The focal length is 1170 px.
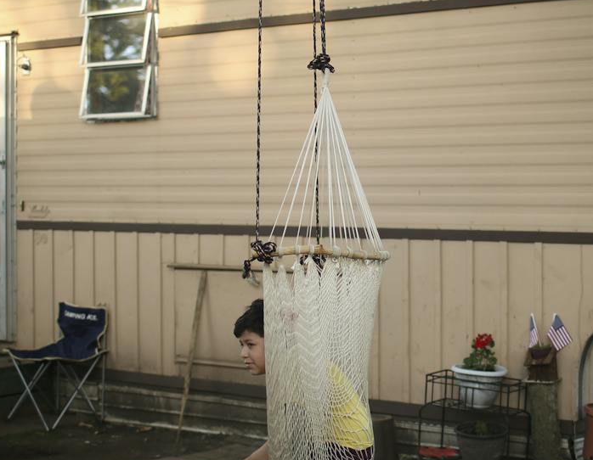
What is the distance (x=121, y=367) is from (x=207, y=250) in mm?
1272

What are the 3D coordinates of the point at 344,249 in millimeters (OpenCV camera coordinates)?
(213, 84, 5187)

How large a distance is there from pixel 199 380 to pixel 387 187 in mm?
2164

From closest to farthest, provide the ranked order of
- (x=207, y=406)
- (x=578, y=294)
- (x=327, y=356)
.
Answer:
(x=327, y=356) < (x=578, y=294) < (x=207, y=406)

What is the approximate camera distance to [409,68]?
7.58 metres

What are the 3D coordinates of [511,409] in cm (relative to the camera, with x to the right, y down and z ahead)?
(131, 110, 713)

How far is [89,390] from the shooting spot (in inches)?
370

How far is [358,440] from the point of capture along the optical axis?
4.89 meters

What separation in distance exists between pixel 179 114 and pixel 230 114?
1.66ft

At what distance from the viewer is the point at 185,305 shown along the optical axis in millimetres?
8830

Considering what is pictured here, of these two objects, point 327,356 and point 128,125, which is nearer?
point 327,356

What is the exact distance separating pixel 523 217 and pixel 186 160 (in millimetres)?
2821

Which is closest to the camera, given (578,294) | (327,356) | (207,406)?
(327,356)

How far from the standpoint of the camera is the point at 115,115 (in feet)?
30.0

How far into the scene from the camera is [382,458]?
7288 millimetres

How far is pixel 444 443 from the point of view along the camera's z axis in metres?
7.34

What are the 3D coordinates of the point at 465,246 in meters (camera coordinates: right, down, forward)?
(1.07, 0.10, 7.38)

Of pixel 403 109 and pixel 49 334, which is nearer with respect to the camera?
pixel 403 109

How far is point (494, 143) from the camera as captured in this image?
723 cm

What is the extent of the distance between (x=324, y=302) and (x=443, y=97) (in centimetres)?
291

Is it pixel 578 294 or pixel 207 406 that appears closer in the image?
pixel 578 294

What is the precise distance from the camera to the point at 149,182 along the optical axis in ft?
29.7

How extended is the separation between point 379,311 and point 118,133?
2.74 m
